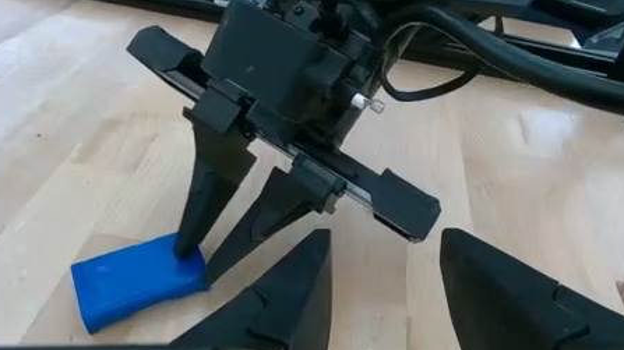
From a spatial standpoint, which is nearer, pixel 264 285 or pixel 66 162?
pixel 264 285

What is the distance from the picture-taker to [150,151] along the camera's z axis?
32.6 cm

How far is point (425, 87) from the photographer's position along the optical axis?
0.437 metres

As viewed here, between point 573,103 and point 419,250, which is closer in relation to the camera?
point 419,250

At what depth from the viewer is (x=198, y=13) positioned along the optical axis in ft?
1.545

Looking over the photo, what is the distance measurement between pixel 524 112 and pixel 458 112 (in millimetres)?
71

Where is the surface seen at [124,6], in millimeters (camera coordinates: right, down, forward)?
(-193, -176, 477)

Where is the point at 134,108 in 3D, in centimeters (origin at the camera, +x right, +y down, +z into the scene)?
(-13.7, -5.2, 35.9)

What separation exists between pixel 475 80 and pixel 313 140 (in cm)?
30.1

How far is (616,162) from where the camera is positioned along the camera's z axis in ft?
1.249

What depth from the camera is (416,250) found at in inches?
11.33

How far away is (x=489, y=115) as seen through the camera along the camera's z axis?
1.349 feet

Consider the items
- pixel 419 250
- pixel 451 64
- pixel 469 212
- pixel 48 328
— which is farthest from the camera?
pixel 451 64

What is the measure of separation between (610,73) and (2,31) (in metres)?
0.597

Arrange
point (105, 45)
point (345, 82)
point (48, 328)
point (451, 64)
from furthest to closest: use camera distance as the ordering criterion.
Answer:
point (451, 64) > point (105, 45) > point (48, 328) > point (345, 82)

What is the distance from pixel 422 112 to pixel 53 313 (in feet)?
1.016

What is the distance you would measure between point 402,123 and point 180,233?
8.56 inches

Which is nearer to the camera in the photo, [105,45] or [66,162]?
[66,162]

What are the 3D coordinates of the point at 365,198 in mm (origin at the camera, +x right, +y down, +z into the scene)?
(25, 11, 211)

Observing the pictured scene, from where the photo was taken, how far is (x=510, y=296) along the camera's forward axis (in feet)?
0.226

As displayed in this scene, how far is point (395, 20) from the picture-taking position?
18.1 cm

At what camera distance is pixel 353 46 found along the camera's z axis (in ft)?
0.646

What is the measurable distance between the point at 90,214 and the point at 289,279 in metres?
0.240
